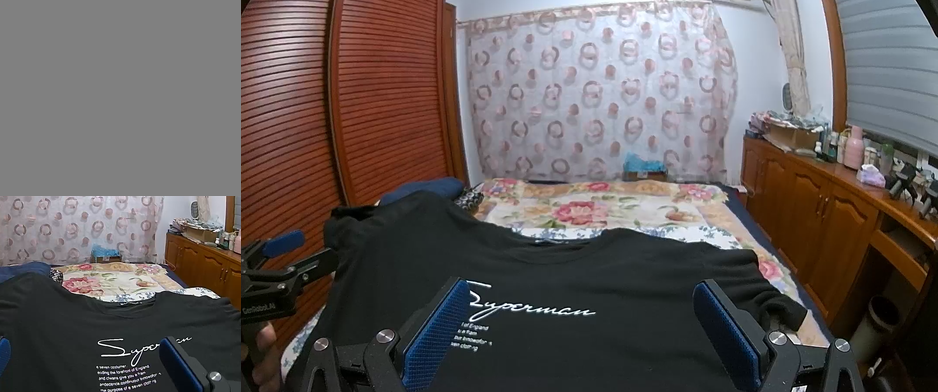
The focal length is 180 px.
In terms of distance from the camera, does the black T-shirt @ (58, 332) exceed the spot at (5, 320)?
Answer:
Yes
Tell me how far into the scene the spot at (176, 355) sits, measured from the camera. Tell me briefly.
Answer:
Roughly 9.5 cm from the viewpoint.
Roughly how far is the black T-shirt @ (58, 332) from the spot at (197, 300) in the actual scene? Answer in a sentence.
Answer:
The distance is about 38.2 cm.
